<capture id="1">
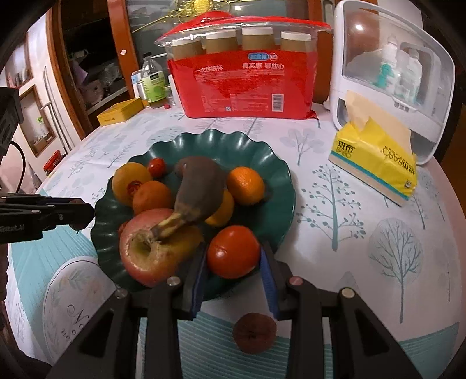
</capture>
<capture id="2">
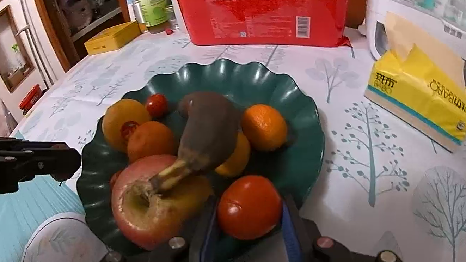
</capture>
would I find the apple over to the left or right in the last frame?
Left.
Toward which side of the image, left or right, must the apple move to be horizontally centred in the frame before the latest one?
Right.
